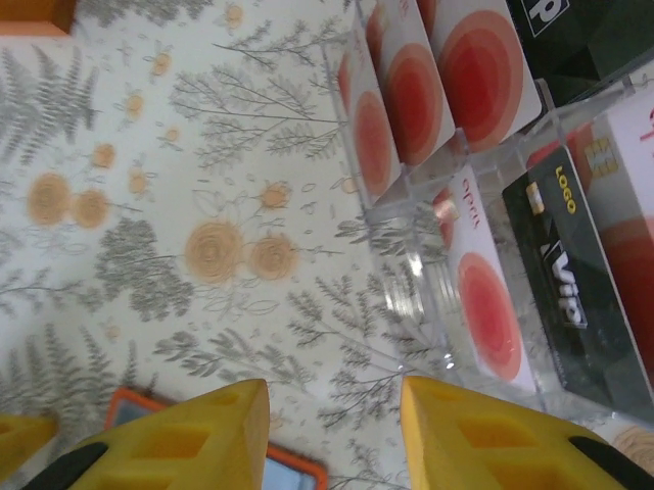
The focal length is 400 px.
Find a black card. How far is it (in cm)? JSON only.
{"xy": [598, 364], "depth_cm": 13.4}
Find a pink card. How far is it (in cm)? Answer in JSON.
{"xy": [403, 58], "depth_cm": 18.4}
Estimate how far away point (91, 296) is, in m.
0.279
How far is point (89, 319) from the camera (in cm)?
27.7
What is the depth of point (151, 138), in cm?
27.9
